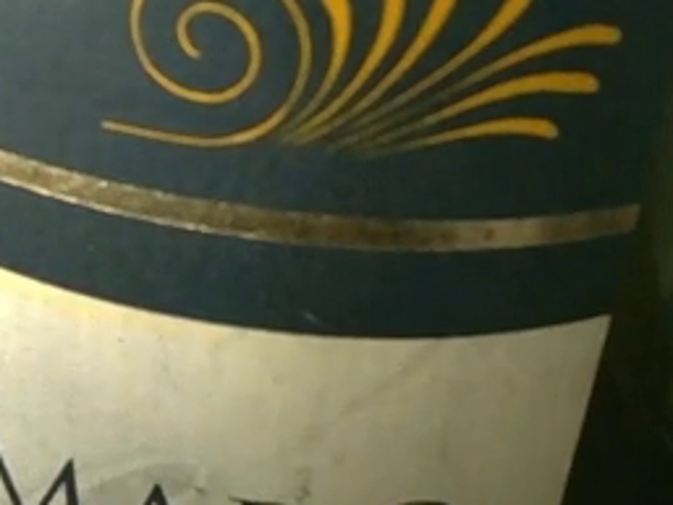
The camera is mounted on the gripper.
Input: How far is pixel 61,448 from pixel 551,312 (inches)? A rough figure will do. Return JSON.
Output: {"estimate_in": 1}
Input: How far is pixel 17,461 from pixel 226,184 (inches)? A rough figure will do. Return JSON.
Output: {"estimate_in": 1}
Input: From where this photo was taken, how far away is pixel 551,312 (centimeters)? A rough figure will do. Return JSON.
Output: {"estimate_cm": 6}
